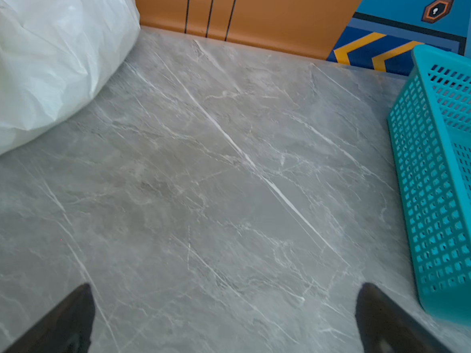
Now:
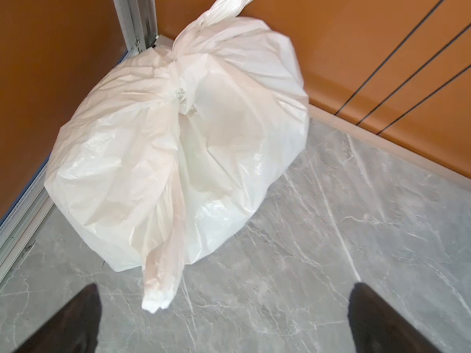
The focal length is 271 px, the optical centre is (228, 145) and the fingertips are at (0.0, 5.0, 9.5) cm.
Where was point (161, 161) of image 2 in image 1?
out of view
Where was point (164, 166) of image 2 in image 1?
out of view
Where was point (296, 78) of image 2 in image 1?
out of view
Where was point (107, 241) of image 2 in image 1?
out of view
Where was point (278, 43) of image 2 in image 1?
out of view
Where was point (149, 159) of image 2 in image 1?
out of view
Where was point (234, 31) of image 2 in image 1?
out of view
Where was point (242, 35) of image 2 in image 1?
out of view
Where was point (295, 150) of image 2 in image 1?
[120, 18]
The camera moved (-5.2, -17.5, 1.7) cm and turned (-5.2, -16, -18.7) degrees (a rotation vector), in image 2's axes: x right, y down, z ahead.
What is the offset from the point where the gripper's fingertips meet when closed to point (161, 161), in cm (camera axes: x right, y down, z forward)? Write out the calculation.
Same point in image 1: out of view, so can't triangulate
Depth ≈ 22.4 cm
Right of the camera = (x - centre x) * depth / focal length = (161 - 228) * 22.4 / 271 = -5.5 cm
Down from the camera = (y - centre y) * depth / focal length = (161 - 145) * 22.4 / 271 = 1.3 cm
Offset = (right, down, depth) - fingertips = (-5.5, 1.3, 22.4) - (0.0, 5.0, 9.5) = (-5.5, -3.7, 12.9) cm
Between the fingers? no
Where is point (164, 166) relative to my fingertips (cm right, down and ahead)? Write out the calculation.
Same point in image 1: out of view, so can't triangulate
Depth ≈ 22.3 cm
Right of the camera = (x - centre x) * depth / focal length = (164 - 228) * 22.3 / 271 = -5.3 cm
Down from the camera = (y - centre y) * depth / focal length = (166 - 145) * 22.3 / 271 = 1.7 cm
Offset = (right, down, depth) - fingertips = (-5.3, 1.7, 22.3) - (0.0, 5.0, 9.5) = (-5.3, -3.3, 12.8) cm
Between the fingers? no
